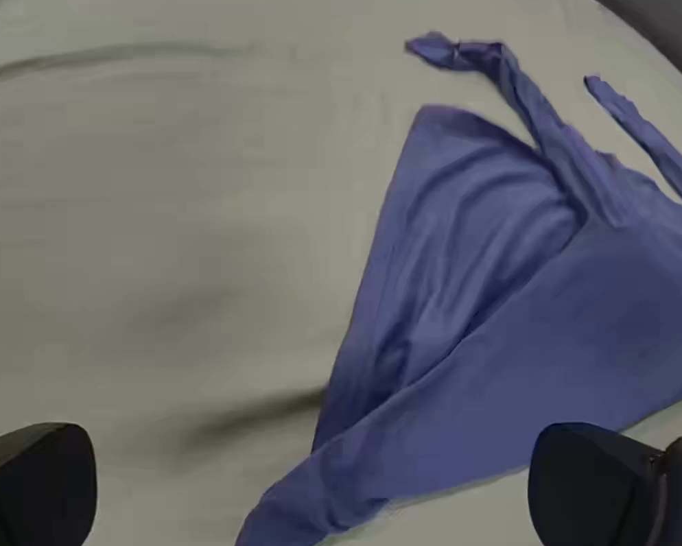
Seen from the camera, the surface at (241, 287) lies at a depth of 10.0 inches.
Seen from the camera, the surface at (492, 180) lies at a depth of 13.2 inches.
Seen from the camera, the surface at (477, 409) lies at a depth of 9.2 inches.
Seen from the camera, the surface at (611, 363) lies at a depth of 10.3 inches.
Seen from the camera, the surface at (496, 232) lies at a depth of 11.9 inches.
